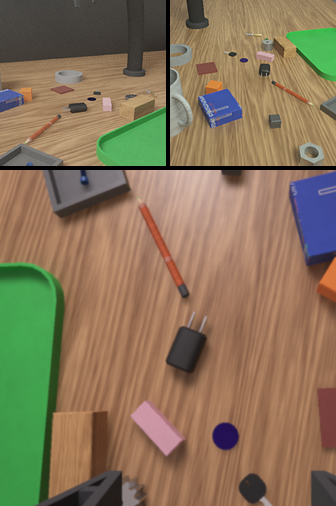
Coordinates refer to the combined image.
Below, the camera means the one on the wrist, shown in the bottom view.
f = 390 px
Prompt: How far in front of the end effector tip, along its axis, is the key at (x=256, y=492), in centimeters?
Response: 22.8cm.

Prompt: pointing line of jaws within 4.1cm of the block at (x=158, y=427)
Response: No.

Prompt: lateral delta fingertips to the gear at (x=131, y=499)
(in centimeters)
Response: 7.6cm left.

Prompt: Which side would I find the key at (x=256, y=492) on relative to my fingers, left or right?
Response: Right.

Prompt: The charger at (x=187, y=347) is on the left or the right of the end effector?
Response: Left.

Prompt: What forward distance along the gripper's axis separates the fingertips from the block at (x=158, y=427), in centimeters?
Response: 23.8cm.

